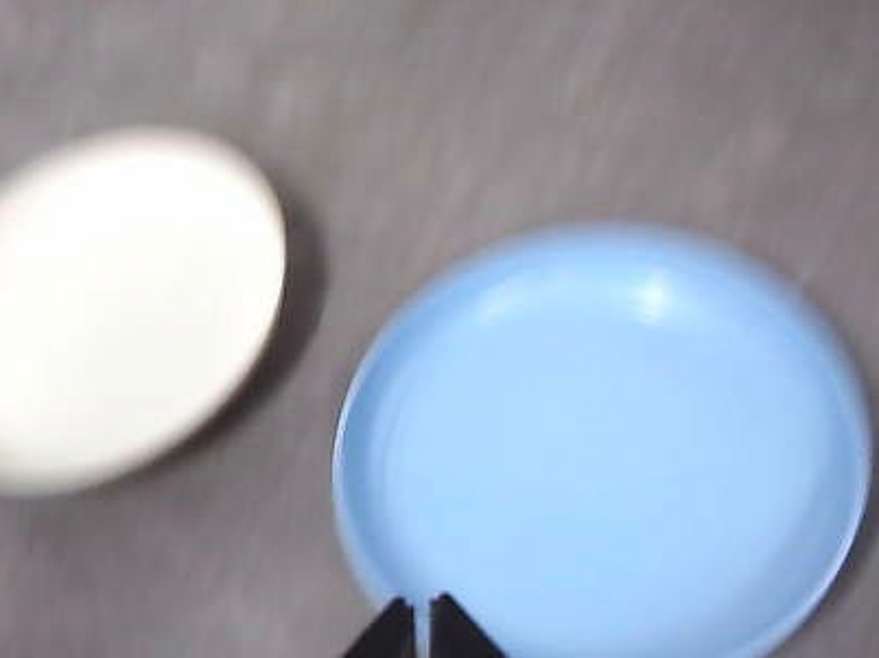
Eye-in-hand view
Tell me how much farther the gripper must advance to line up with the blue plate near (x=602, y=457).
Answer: About 25 centimeters.
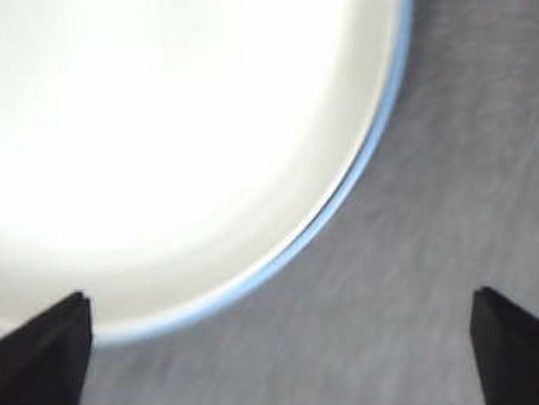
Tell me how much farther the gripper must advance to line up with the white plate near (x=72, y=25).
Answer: About 15 centimeters.
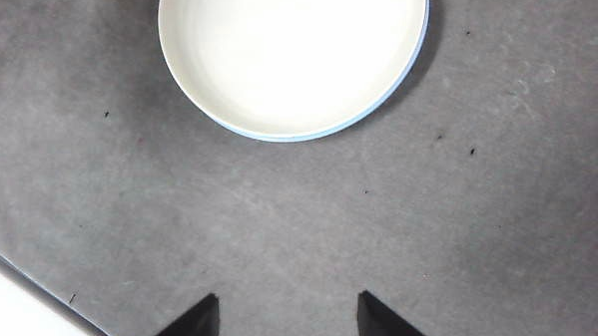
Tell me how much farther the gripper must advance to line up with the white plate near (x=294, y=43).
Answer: About 28 centimeters.
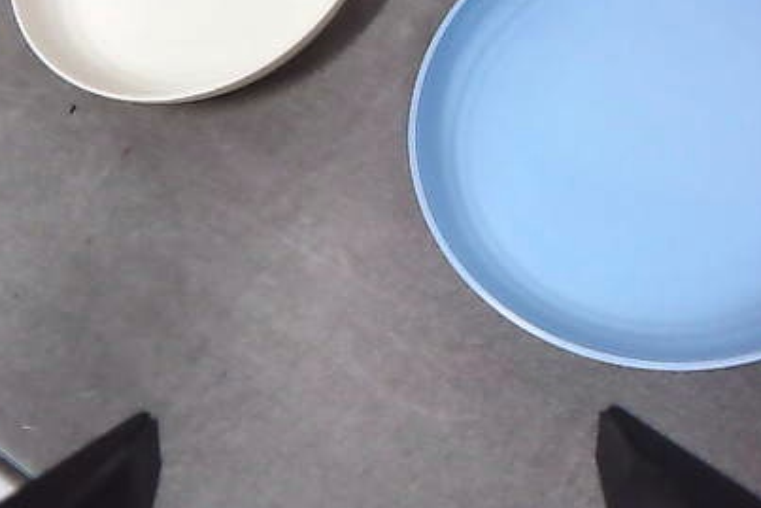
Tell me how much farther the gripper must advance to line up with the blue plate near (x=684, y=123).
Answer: About 24 centimeters.
